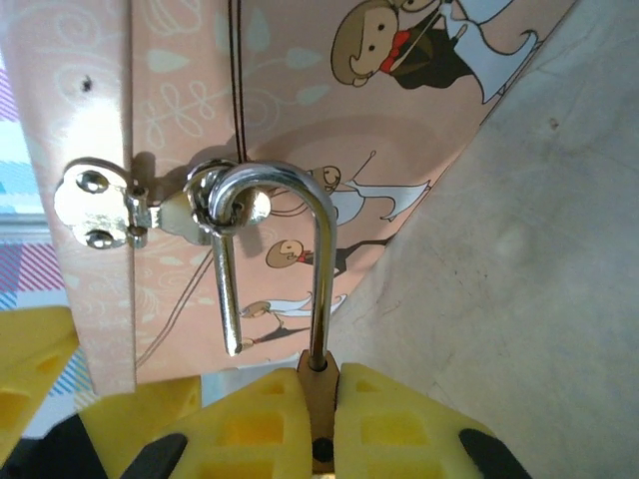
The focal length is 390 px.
depth difference (pixel (x=398, y=254) farther than pixel (x=487, y=381)):
3 cm.
pixel (x=139, y=182) to pixel (x=524, y=118) straight line:
8 cm.
pixel (x=139, y=182)/pixel (x=175, y=284) closer to camera:
Pixel (x=139, y=182).
camera range to pixel (x=633, y=248):
6 cm.
depth at pixel (x=524, y=118):
8 cm.
pixel (x=566, y=46) camera distance:
7 cm.
Euclidean distance pixel (x=633, y=248) to pixel (x=566, y=46):
4 cm.
